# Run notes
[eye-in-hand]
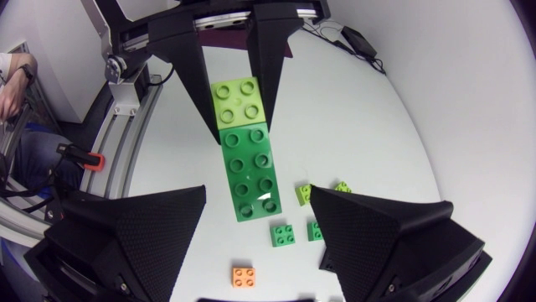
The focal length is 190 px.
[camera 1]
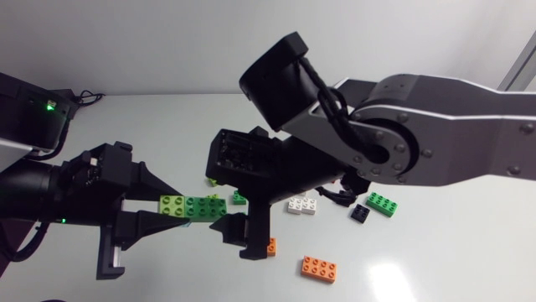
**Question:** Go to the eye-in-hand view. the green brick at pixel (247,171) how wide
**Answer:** 30 mm.

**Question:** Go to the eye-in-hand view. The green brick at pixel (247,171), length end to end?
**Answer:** 61 mm.

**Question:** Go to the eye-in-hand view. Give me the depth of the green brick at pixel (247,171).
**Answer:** 120 mm.

